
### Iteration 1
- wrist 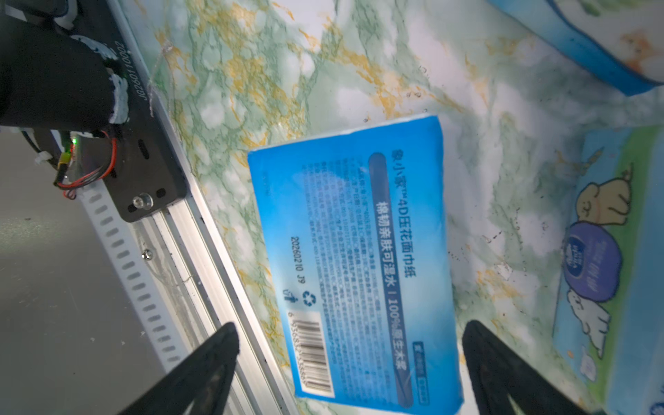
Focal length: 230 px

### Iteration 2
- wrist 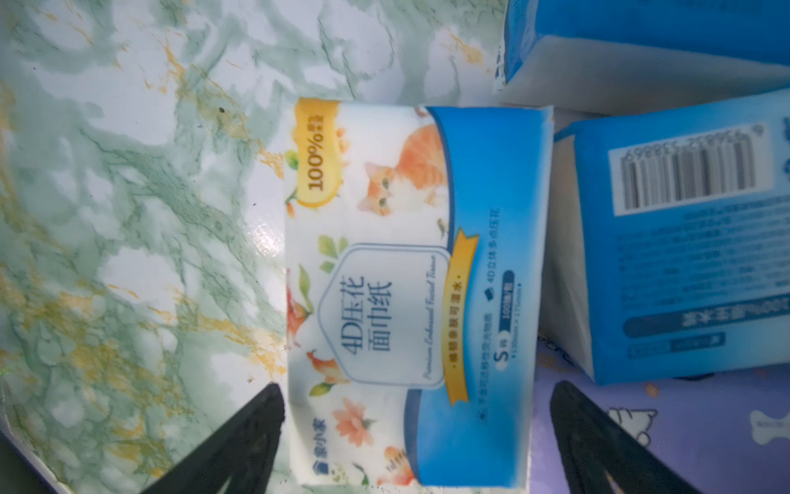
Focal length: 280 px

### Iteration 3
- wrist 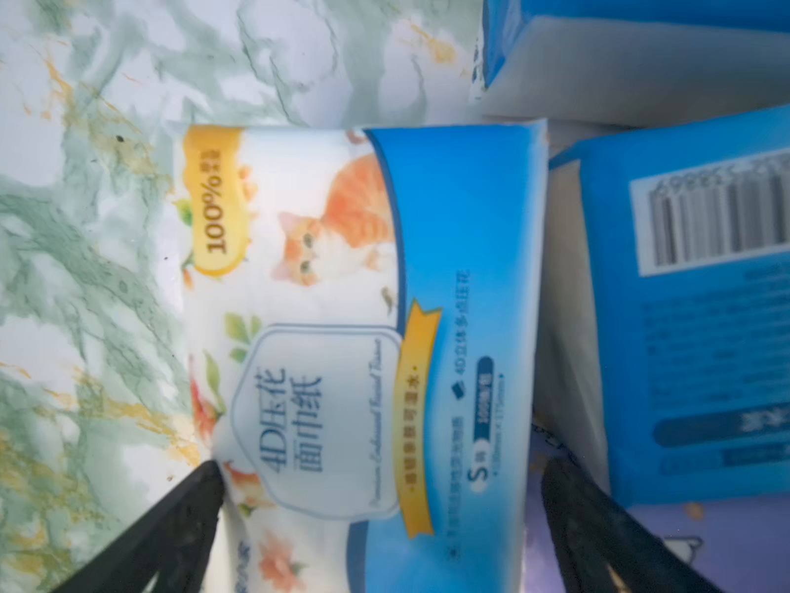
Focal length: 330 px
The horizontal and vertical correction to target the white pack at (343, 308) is 0.8 centimetres left and 5.1 centimetres up.
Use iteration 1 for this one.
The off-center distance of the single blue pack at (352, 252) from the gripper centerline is 0.3 centimetres right.
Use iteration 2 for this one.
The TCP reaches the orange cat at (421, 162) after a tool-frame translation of 0.2 centimetres right, 7.0 centimetres up and 2.4 centimetres forward.
